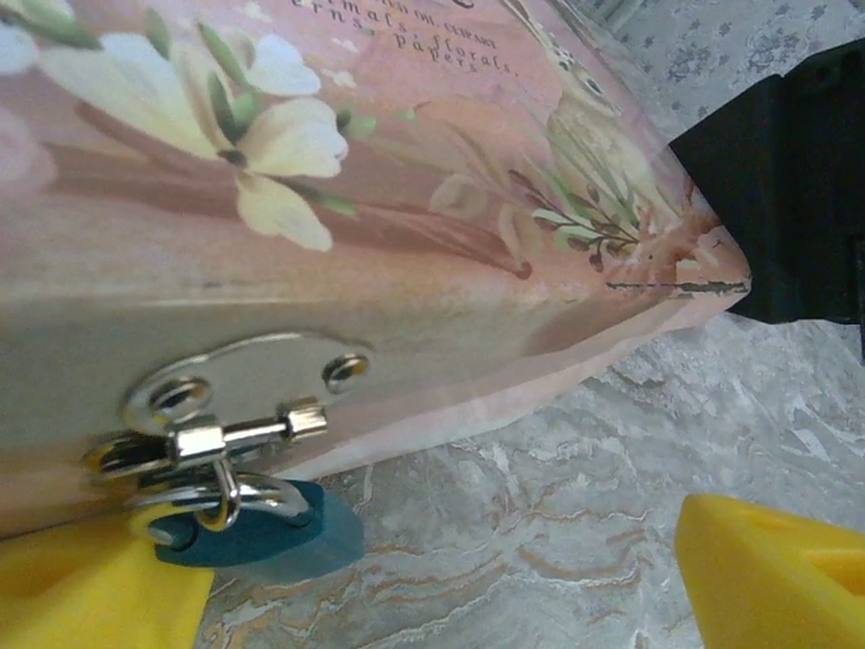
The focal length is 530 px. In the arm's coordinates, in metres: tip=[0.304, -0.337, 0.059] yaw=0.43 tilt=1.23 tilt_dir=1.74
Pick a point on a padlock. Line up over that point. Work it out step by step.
Padlock: at (270, 530)
Where the gripper would land: (341, 577)
Gap right in the picture ≈ -0.031 m
Gap up in the picture ≈ -0.008 m (measured in the arm's xy plane; from this camera angle, the point appears above the landing spot)
Picture right, in the arm's axes = (cos(yaw), sin(yaw)) = (cos(0.43), sin(0.43)) = (0.909, 0.417)
Picture up, in the arm's axes = (-sin(yaw), cos(yaw)) = (-0.417, 0.909)
Move = gap right · picture right + gap up · picture up = -0.031 · (0.909, 0.417) + (-0.008) · (-0.417, 0.909) = (-0.025, -0.020) m
Target = tip + move = (0.304, -0.337) + (-0.025, -0.020) = (0.279, -0.357) m
Length of the move = √((-0.025)² + (-0.020)²) = 0.032 m
Lined up before moving (within 0.02 m)? 0.032 ≥ 0.02, so no
